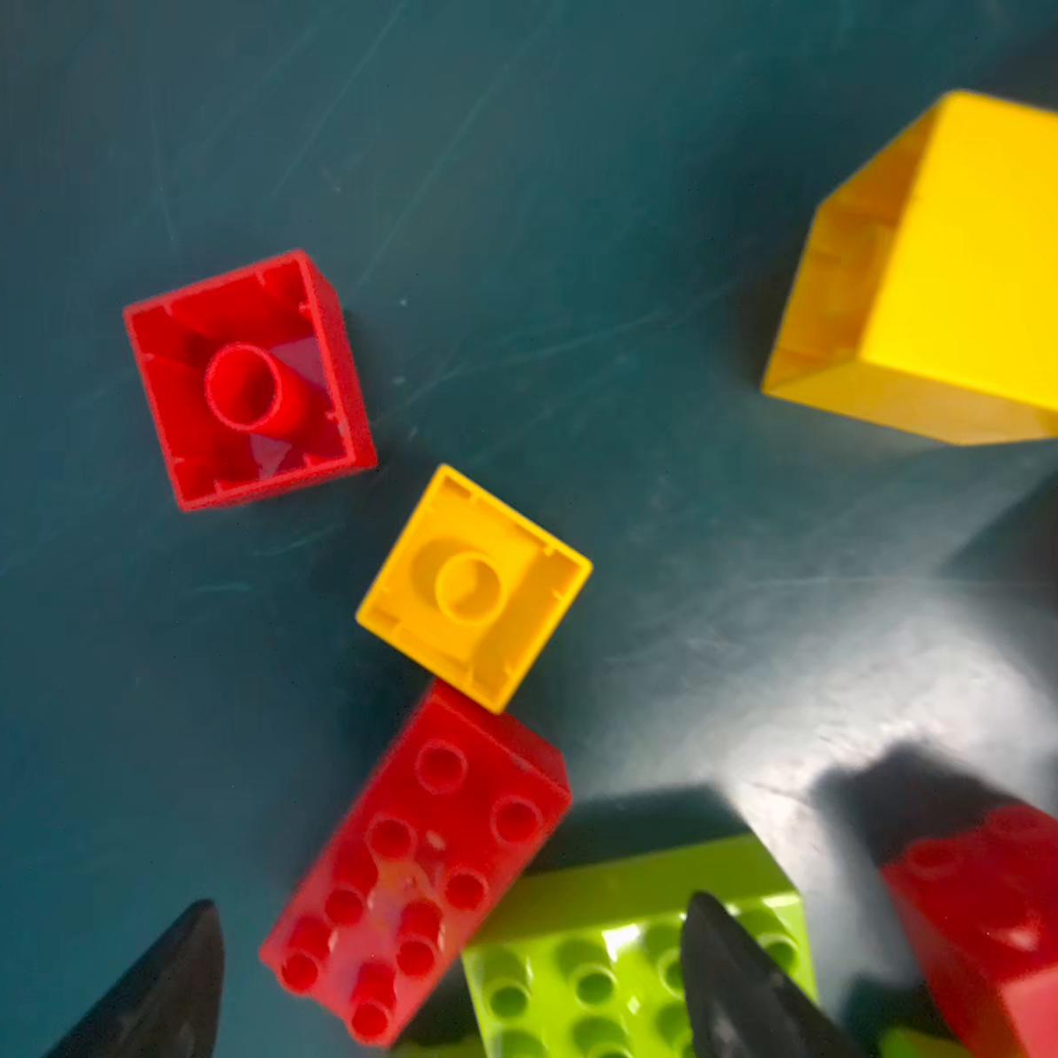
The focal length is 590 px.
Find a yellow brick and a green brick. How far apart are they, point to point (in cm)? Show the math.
Yellow brick: pixel (474, 589), depth ≈ 11.2 cm
Green brick: pixel (575, 975), depth ≈ 11.4 cm
Gap in the image plane ≈ 7.2 cm
Depth gap = 11.4 - 11.2 = 0.2 cm
Straight-line distance = √(gap in the image plane² + depth gap²) = √(7.2² + 0.2²) = 7.2 cm
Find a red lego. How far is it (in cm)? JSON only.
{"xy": [245, 361], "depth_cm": 9.8}
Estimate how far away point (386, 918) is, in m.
0.119
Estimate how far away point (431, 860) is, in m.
0.115
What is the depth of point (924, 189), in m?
0.082
